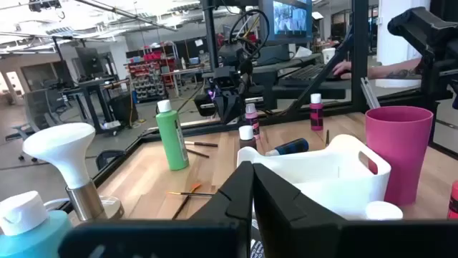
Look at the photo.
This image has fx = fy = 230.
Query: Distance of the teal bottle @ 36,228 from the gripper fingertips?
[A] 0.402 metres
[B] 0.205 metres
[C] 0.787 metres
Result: B
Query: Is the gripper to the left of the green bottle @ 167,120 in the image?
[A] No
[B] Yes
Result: A
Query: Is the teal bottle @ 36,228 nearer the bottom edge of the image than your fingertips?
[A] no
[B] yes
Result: B
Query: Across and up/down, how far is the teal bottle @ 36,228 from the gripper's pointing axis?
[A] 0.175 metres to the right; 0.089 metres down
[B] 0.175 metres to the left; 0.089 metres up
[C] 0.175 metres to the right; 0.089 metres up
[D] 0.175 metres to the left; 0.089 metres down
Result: D
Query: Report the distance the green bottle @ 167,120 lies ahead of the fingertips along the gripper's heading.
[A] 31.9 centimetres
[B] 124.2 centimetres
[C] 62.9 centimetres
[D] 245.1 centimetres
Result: A
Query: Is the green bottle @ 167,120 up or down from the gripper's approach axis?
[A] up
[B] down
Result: B
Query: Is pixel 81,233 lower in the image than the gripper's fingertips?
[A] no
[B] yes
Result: B
